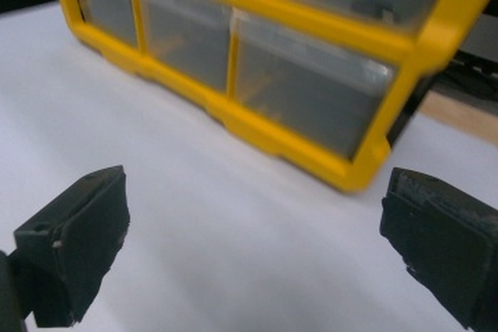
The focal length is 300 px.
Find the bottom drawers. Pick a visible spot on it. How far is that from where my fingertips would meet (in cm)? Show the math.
Where the fingertips would meet: at (247, 183), depth ≈ 11.2 cm
Bottom drawers: at (307, 86), depth ≈ 21.1 cm
Forward = object depth − fingertip depth = 21.1 − 11.2 = 9.9 cm
Right of the fingertips ≈ 5.0 cm
Down from the fingertips ≈ -6.2 cm
Straight-line distance = √(forward² + right² + down²) = √(9.9² + 5.0² + (-6.2)²) = 12.7 cm
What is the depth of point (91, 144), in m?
0.26
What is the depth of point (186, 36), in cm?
26.8
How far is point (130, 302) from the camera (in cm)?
17.6
